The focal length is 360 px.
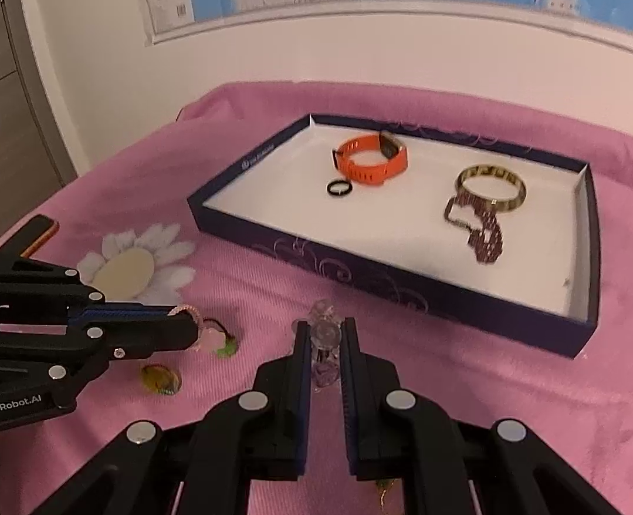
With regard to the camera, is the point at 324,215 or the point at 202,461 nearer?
the point at 202,461

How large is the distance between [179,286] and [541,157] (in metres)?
0.324

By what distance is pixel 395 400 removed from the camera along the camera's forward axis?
0.263 feet

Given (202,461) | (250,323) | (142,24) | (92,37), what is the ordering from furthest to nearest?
1. (92,37)
2. (142,24)
3. (250,323)
4. (202,461)

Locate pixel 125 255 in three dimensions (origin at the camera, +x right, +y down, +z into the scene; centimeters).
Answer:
(-17.1, 0.0, 28.9)

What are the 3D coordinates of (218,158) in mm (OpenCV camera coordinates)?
(-117, -117, 406)

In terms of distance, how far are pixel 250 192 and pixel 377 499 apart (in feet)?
0.888

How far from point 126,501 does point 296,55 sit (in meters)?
0.520

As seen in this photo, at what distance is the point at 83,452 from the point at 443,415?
7.87 inches

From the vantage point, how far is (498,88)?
1.094ft

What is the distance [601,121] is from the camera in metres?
0.279

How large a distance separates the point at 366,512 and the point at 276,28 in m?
0.541

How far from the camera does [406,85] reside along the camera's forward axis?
397 millimetres

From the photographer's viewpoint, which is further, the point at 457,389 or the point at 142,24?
the point at 142,24

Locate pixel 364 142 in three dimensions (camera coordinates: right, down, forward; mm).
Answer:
(49, -116, 349)

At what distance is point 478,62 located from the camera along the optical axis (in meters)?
0.328

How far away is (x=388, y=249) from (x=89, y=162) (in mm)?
1382

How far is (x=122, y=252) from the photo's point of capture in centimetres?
29.3

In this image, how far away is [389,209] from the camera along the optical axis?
0.928 feet

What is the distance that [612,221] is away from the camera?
0.752 feet

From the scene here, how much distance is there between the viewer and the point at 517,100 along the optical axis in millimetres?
329

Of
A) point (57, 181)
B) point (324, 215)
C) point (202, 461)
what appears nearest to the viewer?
point (202, 461)
